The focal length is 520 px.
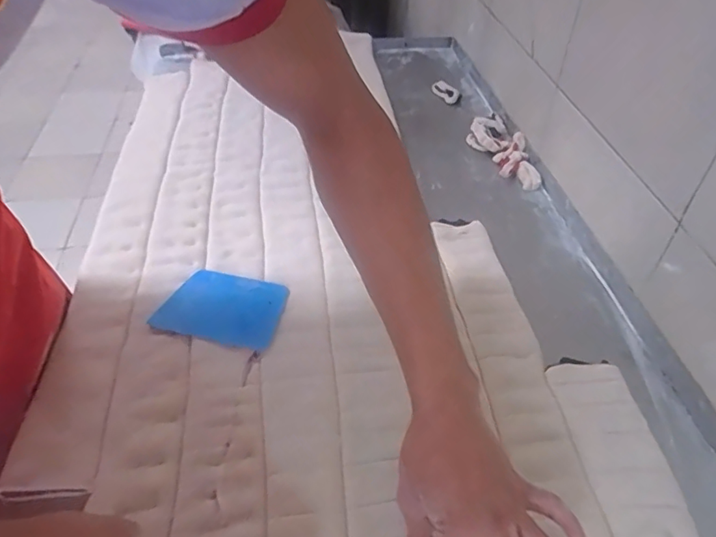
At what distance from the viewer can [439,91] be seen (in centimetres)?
96.1

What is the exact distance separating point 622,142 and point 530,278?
7.24 inches

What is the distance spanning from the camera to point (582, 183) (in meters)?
0.65

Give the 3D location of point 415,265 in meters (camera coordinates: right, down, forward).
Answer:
(0.042, -0.002, 0.374)

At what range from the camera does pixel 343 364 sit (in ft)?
1.65

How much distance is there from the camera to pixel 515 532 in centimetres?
32.9

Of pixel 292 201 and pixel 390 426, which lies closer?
pixel 390 426

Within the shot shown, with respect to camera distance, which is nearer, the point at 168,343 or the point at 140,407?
the point at 140,407

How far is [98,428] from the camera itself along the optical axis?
45.9 centimetres

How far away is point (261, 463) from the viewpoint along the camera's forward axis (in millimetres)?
436

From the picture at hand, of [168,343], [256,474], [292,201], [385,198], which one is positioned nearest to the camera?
[385,198]

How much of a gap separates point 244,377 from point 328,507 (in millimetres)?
146

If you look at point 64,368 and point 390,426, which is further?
point 64,368

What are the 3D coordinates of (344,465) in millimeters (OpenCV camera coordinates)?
(-10, 164, 432)

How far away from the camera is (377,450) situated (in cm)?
43.8

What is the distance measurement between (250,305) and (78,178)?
1912 millimetres

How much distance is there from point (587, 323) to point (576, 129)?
25.8cm

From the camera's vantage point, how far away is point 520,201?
0.73 meters

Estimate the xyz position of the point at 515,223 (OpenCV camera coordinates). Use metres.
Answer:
(0.214, -0.061, 0.692)

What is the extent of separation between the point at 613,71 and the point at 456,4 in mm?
590

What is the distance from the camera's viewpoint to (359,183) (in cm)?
38.1

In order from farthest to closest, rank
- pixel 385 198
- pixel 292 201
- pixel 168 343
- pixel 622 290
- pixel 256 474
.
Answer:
pixel 292 201
pixel 622 290
pixel 168 343
pixel 256 474
pixel 385 198

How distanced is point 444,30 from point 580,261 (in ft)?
2.44
